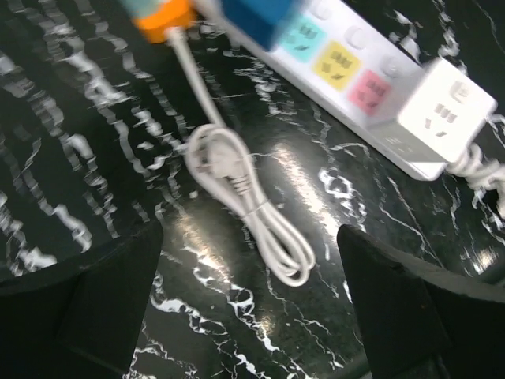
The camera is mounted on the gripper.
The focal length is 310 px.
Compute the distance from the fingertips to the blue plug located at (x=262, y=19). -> About 0.161 m
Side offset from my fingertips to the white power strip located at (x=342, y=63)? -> Right: 0.083 m
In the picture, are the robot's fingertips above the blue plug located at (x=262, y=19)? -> No
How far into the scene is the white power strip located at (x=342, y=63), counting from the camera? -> About 0.281 m
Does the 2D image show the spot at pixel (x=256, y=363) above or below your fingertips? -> Below
